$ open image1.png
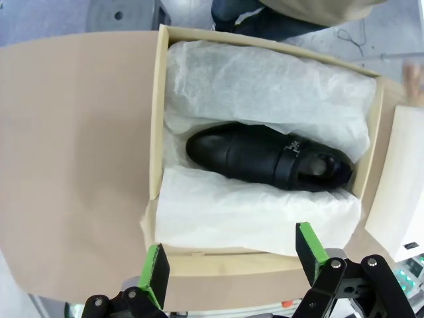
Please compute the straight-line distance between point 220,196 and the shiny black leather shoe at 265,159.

8.2 cm

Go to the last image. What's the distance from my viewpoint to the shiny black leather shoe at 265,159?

33.1 cm

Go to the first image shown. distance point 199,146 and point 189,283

32.4 cm

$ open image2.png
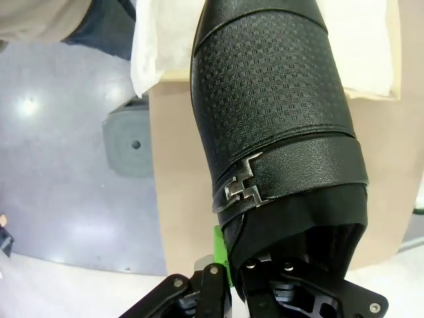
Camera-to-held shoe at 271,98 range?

9.8 cm

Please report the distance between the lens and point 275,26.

9.9 cm

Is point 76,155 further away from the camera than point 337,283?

yes

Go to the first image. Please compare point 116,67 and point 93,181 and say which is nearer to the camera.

point 116,67

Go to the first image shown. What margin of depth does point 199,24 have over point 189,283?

57.4 cm

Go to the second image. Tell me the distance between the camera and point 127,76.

112.8 cm

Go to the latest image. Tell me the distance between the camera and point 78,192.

134.2 cm

